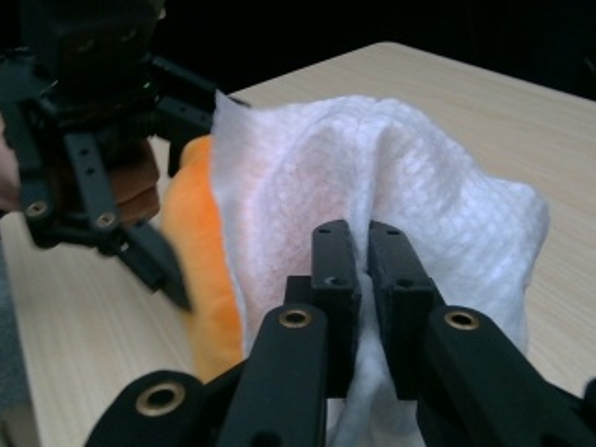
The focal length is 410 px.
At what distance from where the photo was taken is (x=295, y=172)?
0.12 m

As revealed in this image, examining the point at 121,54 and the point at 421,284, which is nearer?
the point at 421,284

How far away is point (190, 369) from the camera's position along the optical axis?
25.3cm

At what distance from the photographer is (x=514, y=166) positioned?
0.38 metres

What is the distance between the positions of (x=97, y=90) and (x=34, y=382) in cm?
19.8

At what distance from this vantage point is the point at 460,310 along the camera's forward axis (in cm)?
6.9

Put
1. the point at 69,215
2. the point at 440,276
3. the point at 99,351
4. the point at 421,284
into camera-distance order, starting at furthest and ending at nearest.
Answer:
the point at 99,351, the point at 69,215, the point at 440,276, the point at 421,284

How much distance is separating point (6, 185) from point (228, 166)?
143 mm

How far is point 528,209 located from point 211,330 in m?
0.10

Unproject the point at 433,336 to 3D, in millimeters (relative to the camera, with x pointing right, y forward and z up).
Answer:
(22, 66, -19)

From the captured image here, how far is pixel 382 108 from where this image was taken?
0.484 ft

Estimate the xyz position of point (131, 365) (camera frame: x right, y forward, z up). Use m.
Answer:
(-0.105, 0.261, -0.091)

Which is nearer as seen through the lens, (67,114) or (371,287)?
(371,287)

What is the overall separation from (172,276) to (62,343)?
188 mm

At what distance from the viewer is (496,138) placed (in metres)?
0.42

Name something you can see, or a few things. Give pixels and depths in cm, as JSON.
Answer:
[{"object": "wipe", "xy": [386, 176], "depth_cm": 12.4}, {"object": "orange plush", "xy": [203, 252], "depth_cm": 13.9}]

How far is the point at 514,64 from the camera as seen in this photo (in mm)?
1432

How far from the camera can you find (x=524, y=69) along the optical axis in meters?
1.44
